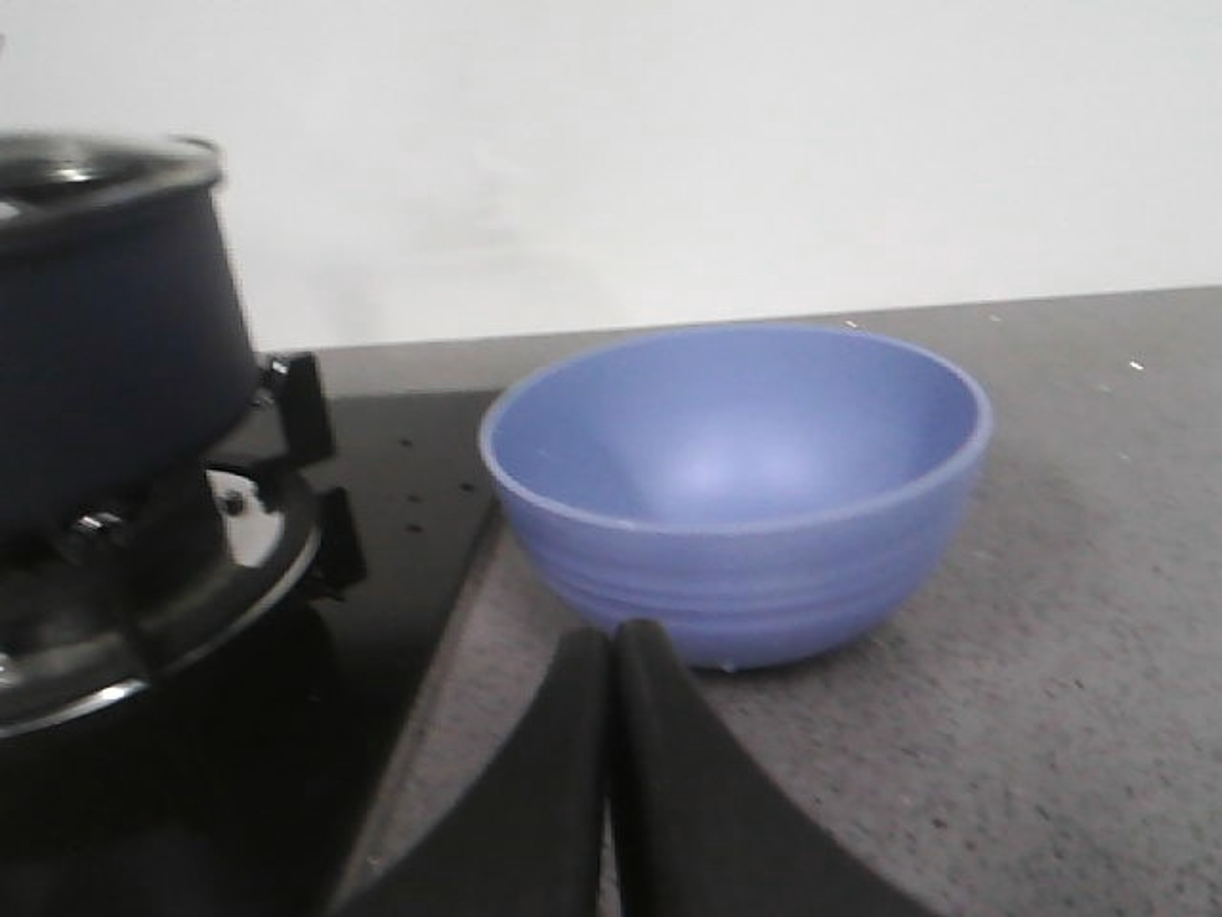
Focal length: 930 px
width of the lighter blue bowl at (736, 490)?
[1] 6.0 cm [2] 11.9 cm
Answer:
2
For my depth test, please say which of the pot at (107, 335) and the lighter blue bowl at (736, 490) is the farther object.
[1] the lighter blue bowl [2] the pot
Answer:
1
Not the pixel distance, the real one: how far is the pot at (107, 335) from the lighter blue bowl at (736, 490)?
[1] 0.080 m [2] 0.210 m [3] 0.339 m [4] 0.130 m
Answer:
2
